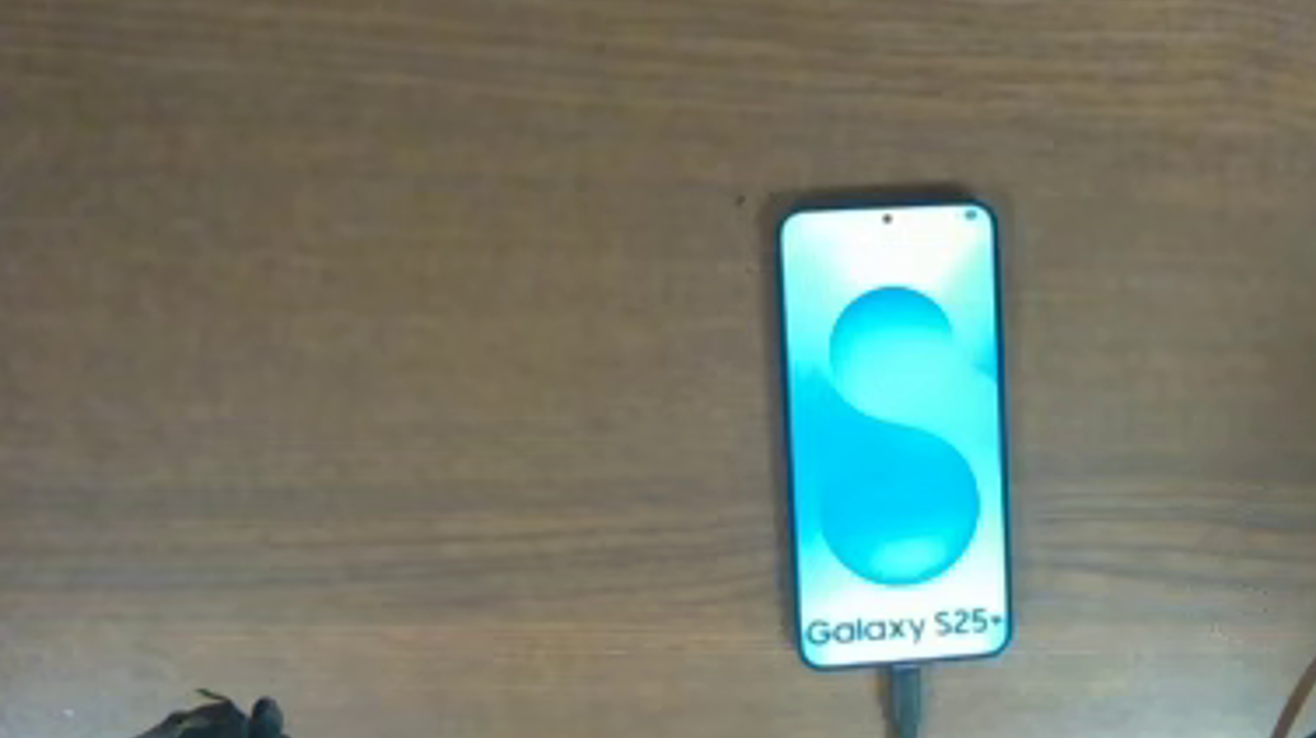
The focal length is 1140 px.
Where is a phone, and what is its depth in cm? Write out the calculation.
Location: (887, 267)
Edge pixels: (886, 204), (904, 662)
Size in pixels = √((904 - 886)² + (662 - 204)²) = 458 px
True size ≈ 15.8 cm
Depth = focal length × true size / size in pixels = 1140 × 15.8 / 458 = 39.3 cm
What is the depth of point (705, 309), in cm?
38.8
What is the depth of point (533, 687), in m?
0.390
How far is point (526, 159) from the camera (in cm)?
37.8
